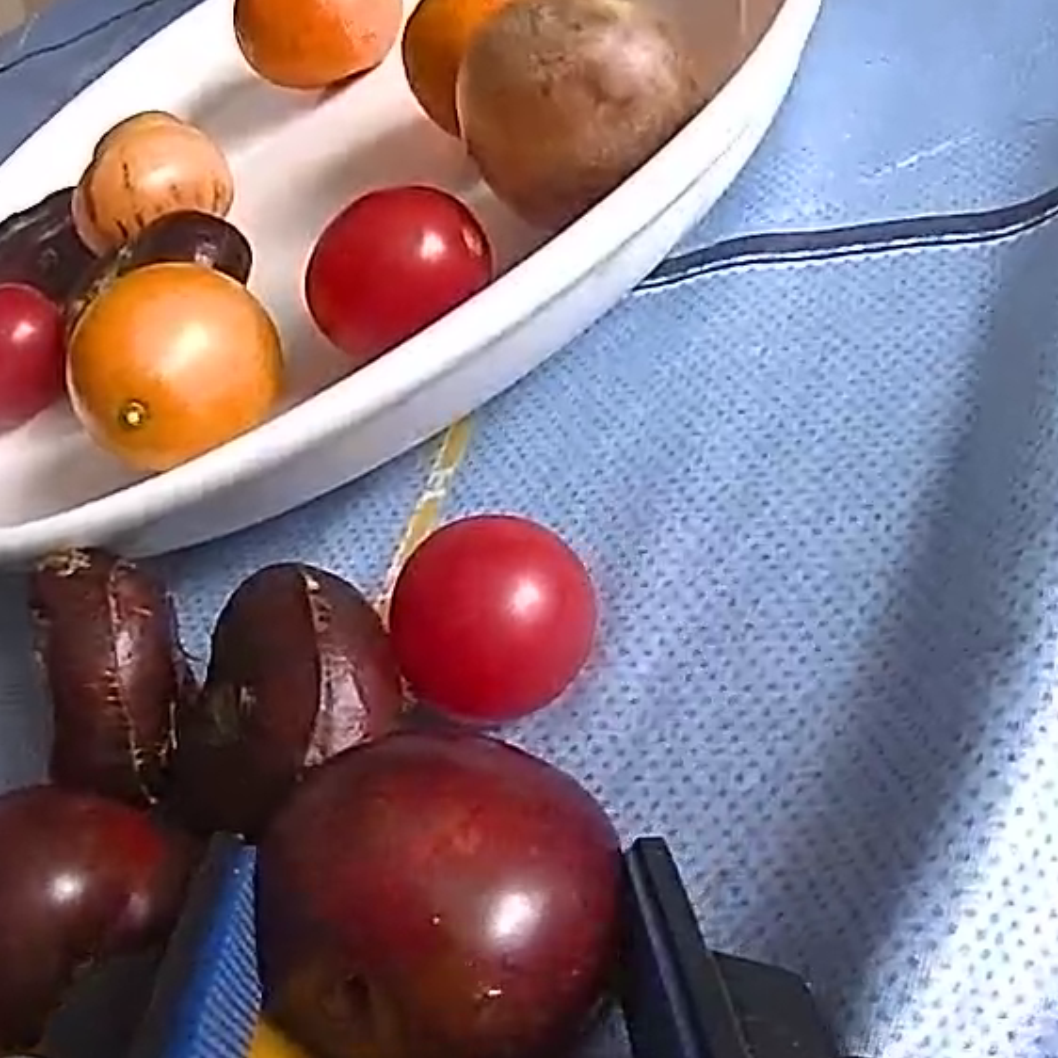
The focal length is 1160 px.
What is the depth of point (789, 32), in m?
0.165
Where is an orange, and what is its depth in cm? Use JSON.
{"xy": [317, 14], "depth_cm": 27.9}
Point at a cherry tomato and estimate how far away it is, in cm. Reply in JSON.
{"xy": [494, 599], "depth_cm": 14.4}
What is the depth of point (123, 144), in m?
0.256
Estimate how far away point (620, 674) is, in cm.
15.3
